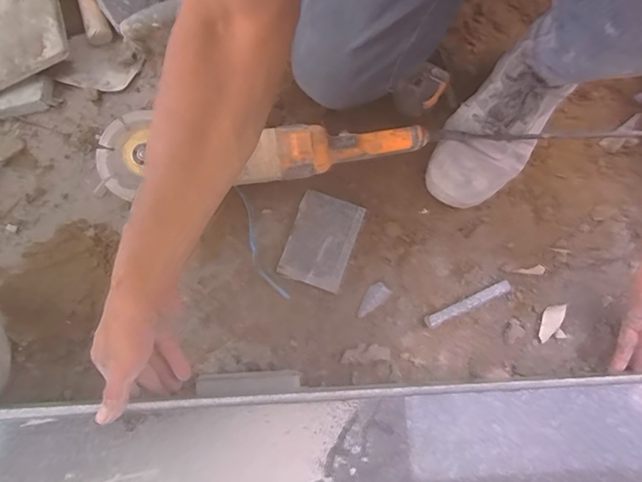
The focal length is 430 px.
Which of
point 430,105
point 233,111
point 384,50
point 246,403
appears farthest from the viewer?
point 430,105

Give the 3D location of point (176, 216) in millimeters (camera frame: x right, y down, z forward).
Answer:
(-127, -21, 378)

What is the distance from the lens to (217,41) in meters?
0.312

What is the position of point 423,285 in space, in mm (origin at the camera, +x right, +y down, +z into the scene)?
(137, 59, 575)

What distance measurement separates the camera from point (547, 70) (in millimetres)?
437

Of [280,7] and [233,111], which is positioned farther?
[233,111]

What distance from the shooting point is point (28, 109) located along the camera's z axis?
60.6 cm

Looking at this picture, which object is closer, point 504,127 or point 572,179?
point 504,127

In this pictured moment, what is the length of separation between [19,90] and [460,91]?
2.090ft

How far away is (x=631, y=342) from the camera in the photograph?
0.518 metres

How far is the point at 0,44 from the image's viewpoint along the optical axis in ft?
1.921

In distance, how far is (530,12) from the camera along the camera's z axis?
730 millimetres

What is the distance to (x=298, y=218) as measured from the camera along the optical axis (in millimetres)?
591

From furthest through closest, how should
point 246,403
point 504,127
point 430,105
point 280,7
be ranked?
point 430,105
point 504,127
point 246,403
point 280,7

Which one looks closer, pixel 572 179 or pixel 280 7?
pixel 280 7

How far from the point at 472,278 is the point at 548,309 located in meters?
0.104

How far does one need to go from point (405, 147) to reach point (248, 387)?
0.362 m

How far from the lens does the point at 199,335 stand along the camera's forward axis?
1.825 ft

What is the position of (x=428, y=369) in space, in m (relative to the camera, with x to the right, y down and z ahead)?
(0.139, 0.166, 0.559)

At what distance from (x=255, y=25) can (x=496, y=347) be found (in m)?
0.476

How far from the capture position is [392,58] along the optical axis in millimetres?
504

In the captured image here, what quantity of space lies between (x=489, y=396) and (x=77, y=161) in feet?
1.964

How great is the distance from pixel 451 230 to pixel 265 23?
39.7cm
